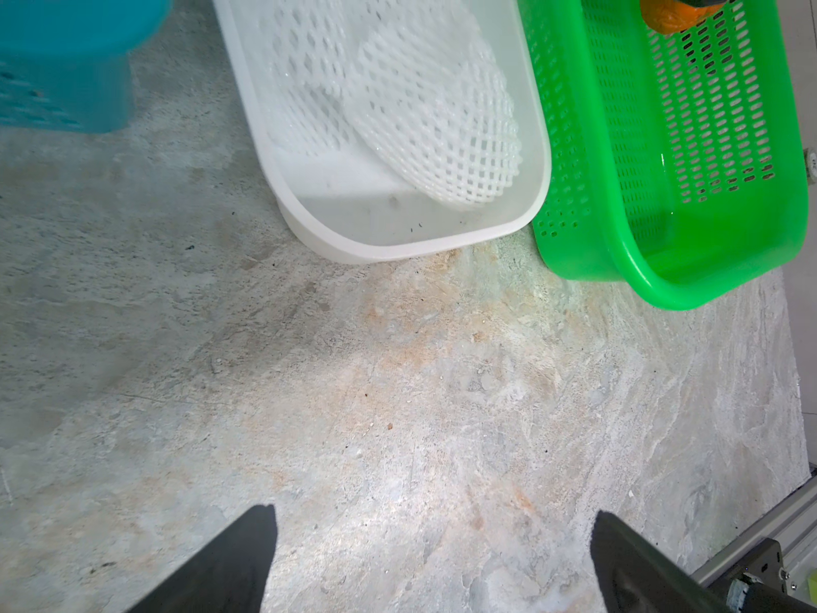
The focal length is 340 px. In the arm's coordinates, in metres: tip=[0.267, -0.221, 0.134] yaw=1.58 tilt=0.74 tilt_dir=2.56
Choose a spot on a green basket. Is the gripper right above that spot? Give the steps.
Green basket: at (675, 207)
Going straight down, the gripper lands at: (343, 437)
Error right in the picture ≈ 0.334 m
Error up in the picture ≈ 0.195 m
Picture right, in the arm's axes = (cos(yaw), sin(yaw)) = (cos(1.58), sin(1.58)) = (-0.009, 1.000)
Picture up, in the arm's axes = (-sin(yaw), cos(yaw)) = (-1.000, -0.009)
Move = error right × picture right + error up × picture up = 0.334 × (-0.009, 1.000) + 0.195 × (-1.000, -0.009) = (-0.198, 0.332) m
Goal = tip + move = (0.267, -0.221) + (-0.198, 0.332) = (0.069, 0.111) m
Length of the move = √((-0.198)² + 0.332²) = 0.387 m
Lined up (within 0.02 m)? 0.387 ≥ 0.02, so no
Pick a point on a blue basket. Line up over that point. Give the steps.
Blue basket: at (45, 60)
Going straight down, the gripper lands at: (343, 437)
Error right in the picture ≈ -0.097 m
Error up in the picture ≈ 0.107 m
Picture right, in the arm's axes = (cos(yaw), sin(yaw)) = (cos(1.58), sin(1.58)) = (-0.009, 1.000)
Picture up, in the arm's axes = (-sin(yaw), cos(yaw)) = (-1.000, -0.009)
Move = error right × picture right + error up × picture up = -0.097 × (-0.009, 1.000) + 0.107 × (-1.000, -0.009) = (-0.106, -0.098) m
Goal = tip + move = (0.267, -0.221) + (-0.106, -0.098) = (0.161, -0.319) m
Length of the move = √((-0.106)² + (-0.098)²) = 0.144 m
Lined up to begin with (within 0.02 m)? 0.144 ≥ 0.02, so no
